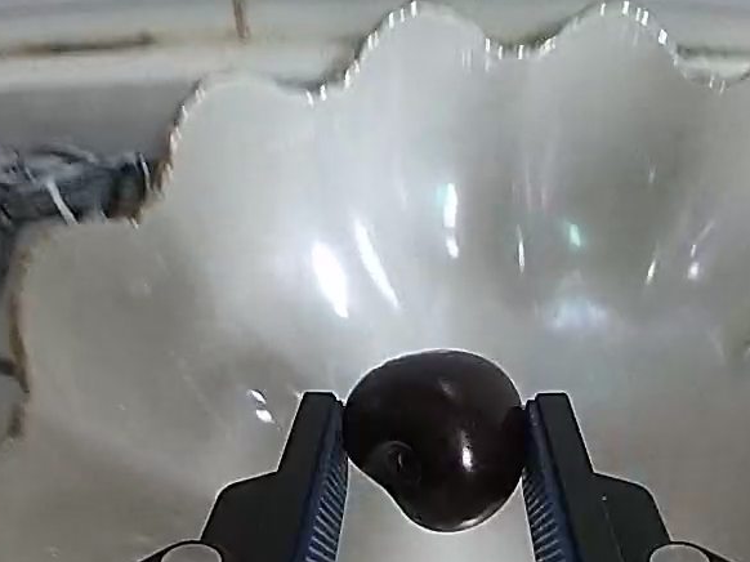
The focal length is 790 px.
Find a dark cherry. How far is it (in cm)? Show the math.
Location: (438, 422)
Edge pixels: (378, 366), (507, 496)
Size in the image = sqrt((507 - 378)**2 + (496 - 366)**2) = 183 px
Real size ~ 2.8 cm
Distance = focal length * real size / size in the image = 790 * 2.8 / 183 = 12.1 cm
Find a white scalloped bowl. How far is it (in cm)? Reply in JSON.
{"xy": [588, 213], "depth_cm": 24.2}
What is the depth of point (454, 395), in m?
0.12
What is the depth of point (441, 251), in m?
0.23
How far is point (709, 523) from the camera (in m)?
0.20
